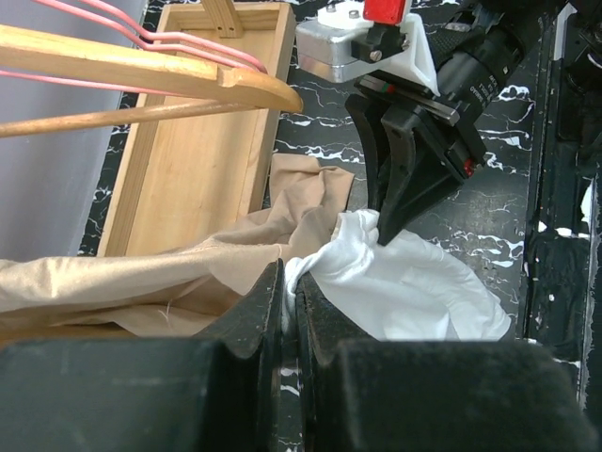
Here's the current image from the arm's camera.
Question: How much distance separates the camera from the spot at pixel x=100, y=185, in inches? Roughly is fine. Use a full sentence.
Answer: The spot at pixel x=100, y=185 sits 26 in from the camera.

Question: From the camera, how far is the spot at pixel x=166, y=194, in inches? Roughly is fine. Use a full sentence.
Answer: The range from the camera to the spot at pixel x=166, y=194 is 25 in.

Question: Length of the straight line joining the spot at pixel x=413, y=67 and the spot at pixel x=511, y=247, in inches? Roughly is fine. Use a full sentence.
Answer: The direct distance between the spot at pixel x=413, y=67 and the spot at pixel x=511, y=247 works out to 15 in.

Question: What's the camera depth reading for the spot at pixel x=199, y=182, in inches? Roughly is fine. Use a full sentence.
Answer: Along the camera's viewing axis, the spot at pixel x=199, y=182 is 24 in out.

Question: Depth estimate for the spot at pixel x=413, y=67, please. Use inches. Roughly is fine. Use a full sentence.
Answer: The spot at pixel x=413, y=67 sits 8 in from the camera.

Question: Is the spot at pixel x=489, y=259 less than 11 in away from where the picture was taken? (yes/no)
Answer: no

